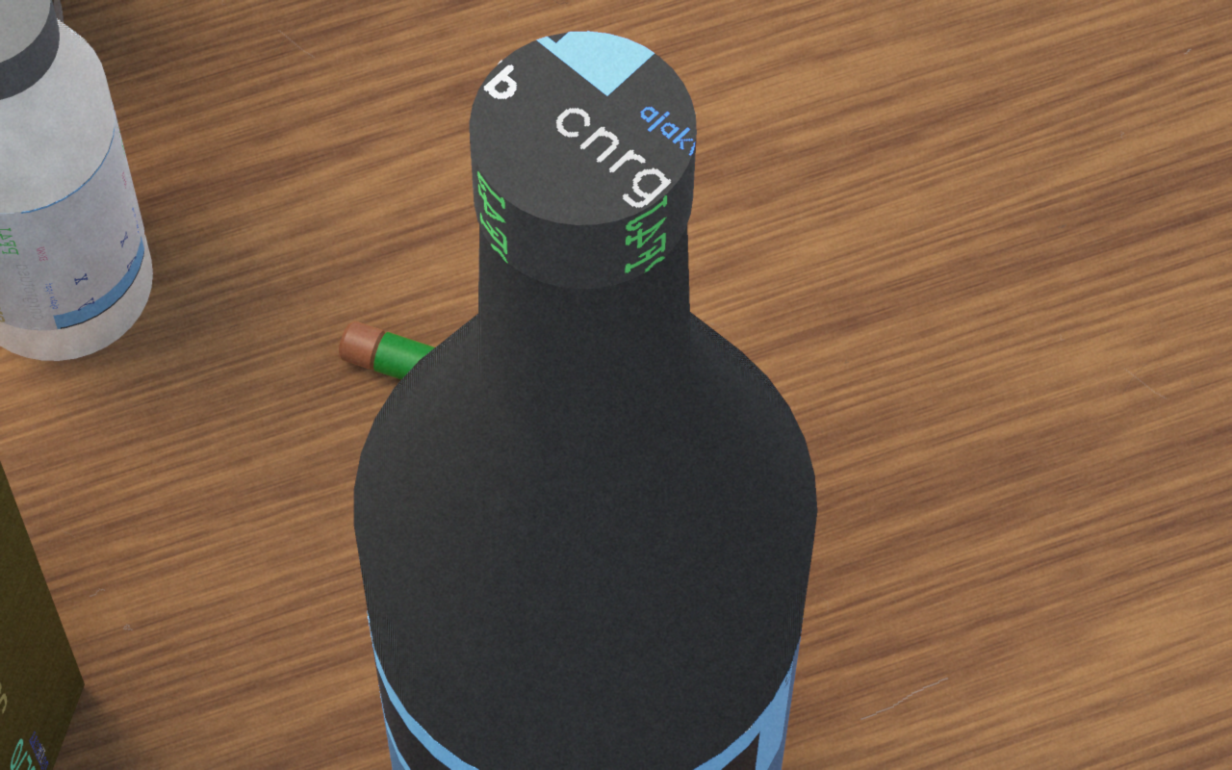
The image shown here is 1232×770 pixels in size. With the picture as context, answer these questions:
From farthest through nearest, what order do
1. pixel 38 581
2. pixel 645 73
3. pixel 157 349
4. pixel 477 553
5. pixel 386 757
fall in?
pixel 157 349 → pixel 386 757 → pixel 38 581 → pixel 477 553 → pixel 645 73

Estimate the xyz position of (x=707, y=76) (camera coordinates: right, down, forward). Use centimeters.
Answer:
(2.2, -7.5, 78.1)

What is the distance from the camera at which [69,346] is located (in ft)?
2.424

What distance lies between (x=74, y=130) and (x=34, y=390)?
88mm

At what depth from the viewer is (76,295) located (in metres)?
0.721

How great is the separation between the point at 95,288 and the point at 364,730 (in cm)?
11.8

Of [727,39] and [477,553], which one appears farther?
[727,39]

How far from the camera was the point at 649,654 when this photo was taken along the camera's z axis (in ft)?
1.637

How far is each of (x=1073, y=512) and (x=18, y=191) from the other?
0.246m

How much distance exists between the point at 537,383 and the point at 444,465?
0.038 meters

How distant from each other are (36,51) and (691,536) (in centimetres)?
22.8

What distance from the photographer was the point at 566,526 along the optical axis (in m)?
0.480

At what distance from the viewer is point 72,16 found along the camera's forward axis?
788mm

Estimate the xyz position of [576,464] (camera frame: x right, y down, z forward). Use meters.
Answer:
(-0.006, 0.012, 0.472)

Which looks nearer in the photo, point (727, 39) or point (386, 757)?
point (386, 757)

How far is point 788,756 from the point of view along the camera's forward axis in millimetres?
700

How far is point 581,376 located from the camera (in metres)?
0.451

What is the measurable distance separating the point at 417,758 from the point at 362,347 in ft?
0.627

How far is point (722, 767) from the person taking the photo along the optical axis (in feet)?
1.799

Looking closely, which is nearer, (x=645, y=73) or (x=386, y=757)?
(x=645, y=73)

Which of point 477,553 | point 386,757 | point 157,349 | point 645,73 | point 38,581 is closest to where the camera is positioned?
point 645,73

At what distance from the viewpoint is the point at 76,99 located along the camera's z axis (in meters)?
0.673

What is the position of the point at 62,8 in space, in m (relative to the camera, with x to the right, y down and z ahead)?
(-0.137, -0.093, 0.789)
